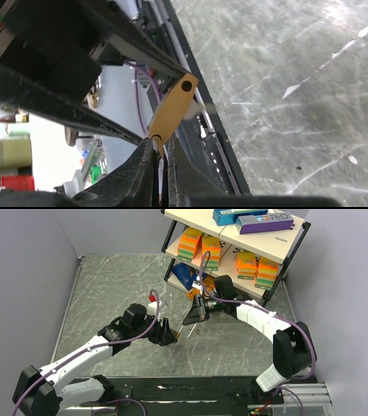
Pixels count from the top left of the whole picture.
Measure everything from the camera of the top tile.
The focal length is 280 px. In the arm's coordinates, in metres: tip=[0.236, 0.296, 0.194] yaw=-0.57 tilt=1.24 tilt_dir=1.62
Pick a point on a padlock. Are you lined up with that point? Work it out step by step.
Padlock: pixel (170, 113)
Going straight down, the gripper lands at: (350, 129)
Gap right in the picture ≈ -0.031 m
Gap up in the picture ≈ 0.015 m
Picture right, in the arm's axes = (cos(yaw), sin(yaw)) = (cos(-0.57), sin(-0.57)) = (0.842, -0.540)
Picture up, in the arm's axes = (-sin(yaw), cos(yaw)) = (0.540, 0.842)
Move = gap right * picture right + gap up * picture up = -0.031 * (0.842, -0.540) + 0.015 * (0.540, 0.842) = (-0.018, 0.029) m
Goal = tip + move = (0.236, 0.296) + (-0.018, 0.029) = (0.218, 0.325) m
Distance to move = sqrt((-0.018)^2 + 0.029^2) = 0.034 m
Lined up (within 0.02 m)? 0.034 >= 0.02, so no
